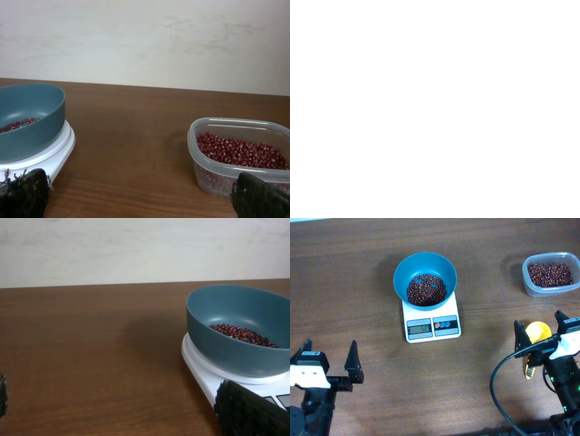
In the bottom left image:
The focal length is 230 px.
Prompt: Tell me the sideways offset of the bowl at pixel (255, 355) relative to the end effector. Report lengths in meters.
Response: Right 0.156 metres

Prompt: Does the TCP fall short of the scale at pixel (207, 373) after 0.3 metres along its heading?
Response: No

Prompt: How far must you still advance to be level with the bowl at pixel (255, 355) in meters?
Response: 0.132 metres

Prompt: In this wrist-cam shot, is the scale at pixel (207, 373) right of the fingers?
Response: Yes

